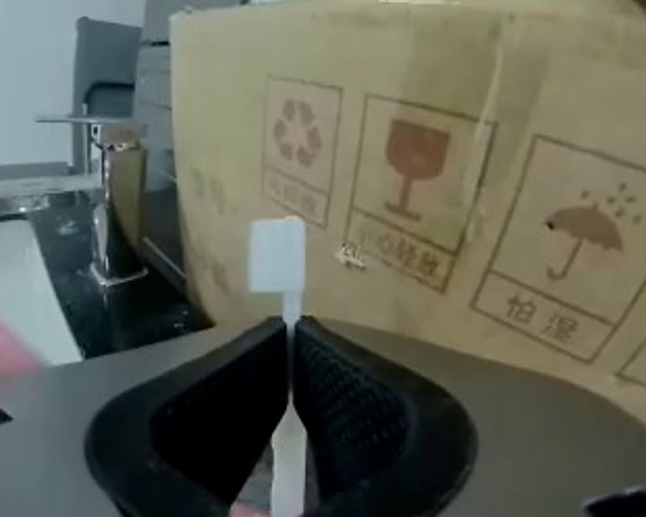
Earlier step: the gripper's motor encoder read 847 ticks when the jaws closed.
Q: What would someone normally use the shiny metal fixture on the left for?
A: Running water into the sink
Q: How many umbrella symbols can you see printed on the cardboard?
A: Just one
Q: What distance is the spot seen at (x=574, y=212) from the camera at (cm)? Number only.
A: 8.0
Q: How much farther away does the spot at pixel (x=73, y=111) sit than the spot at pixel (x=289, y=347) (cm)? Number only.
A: 132.1
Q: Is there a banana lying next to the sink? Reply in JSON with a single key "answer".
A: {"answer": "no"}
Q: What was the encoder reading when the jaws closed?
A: The encoder read 847 ticks when the jaws closed.
